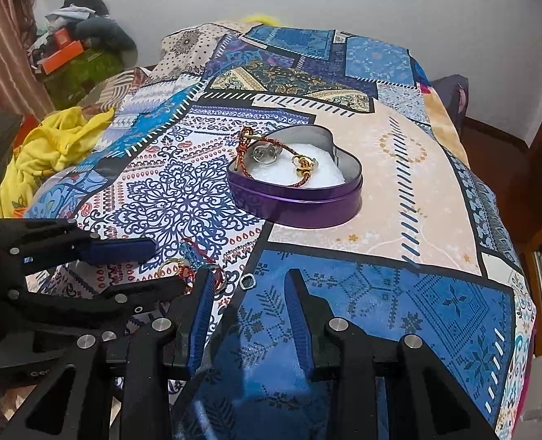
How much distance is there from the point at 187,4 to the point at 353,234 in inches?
63.97

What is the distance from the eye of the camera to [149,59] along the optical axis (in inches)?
53.28

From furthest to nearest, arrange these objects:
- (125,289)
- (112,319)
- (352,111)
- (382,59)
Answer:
(382,59), (352,111), (125,289), (112,319)

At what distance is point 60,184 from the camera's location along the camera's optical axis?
0.206 m

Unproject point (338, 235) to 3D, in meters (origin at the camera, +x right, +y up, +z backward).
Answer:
(0.047, -0.011, -0.172)

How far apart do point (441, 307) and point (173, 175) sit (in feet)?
0.846

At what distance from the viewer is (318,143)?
0.224 metres

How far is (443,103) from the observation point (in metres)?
1.002

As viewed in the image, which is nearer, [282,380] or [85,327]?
[85,327]

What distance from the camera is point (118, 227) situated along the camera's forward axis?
0.592ft

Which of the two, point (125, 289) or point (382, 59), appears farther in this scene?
point (382, 59)

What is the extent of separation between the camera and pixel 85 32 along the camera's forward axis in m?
0.901

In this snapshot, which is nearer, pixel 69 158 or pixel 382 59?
pixel 69 158

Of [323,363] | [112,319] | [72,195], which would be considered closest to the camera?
[323,363]

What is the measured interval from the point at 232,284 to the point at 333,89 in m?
0.309

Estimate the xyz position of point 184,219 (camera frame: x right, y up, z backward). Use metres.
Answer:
(-0.072, 0.001, -0.203)

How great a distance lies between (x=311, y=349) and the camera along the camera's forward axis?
0.072 meters

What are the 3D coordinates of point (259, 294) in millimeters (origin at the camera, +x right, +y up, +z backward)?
(-7, -46, -153)

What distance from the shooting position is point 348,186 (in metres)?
0.160

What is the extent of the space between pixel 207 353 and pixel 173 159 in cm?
20.8

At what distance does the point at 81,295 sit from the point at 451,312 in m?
0.247

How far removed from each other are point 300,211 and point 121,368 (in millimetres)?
142

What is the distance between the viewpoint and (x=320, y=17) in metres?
1.025
